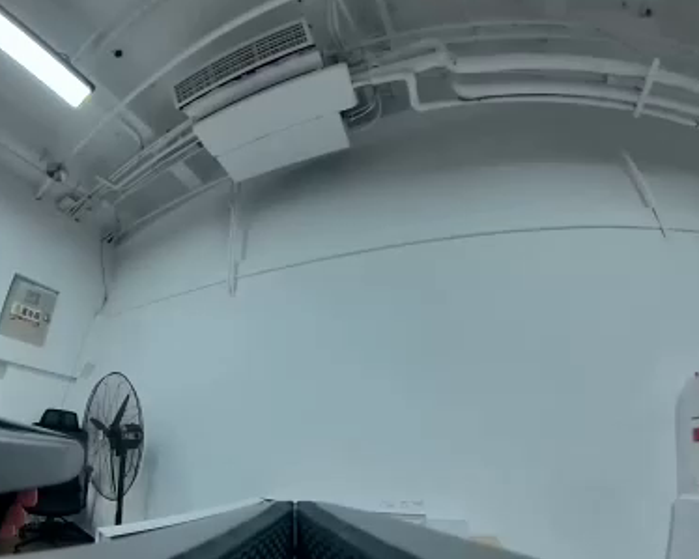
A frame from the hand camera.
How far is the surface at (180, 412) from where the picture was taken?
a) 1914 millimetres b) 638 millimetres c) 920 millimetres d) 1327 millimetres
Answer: d
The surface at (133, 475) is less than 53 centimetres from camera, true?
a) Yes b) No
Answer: b
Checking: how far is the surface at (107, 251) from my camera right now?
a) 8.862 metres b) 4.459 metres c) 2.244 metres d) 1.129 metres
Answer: c
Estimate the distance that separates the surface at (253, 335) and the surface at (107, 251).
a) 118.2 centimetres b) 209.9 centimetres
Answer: b
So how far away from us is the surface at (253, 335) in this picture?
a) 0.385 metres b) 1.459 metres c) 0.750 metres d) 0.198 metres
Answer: b
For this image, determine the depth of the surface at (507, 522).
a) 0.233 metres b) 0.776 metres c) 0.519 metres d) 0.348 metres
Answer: b
